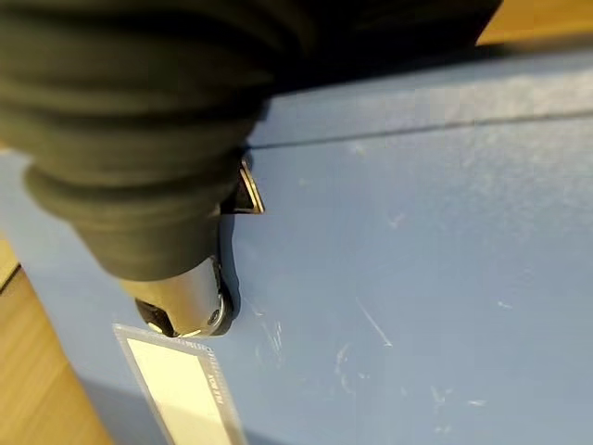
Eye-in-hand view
> Find the depth of the surface at (109, 244). No need to be exact. Answer in a sentence.
The surface at (109, 244) appears at a camera distance of 76 mm.
> What is the depth value of the surface at (346, 231)? No need to be exact. Answer in a sentence.
In camera coordinates, the surface at (346, 231) has a depth of 80 mm.
> Depth comparison between the surface at (159, 180) and the surface at (289, 228): which is farther? Answer in a sentence.
Ranking the surface at (159, 180) and the surface at (289, 228) by depth, the farther comes out as the surface at (289, 228).
> So how far away from us is the surface at (448, 325) in this picture? No need to be exact. Answer in a sentence.
The depth at the surface at (448, 325) is 81 mm.
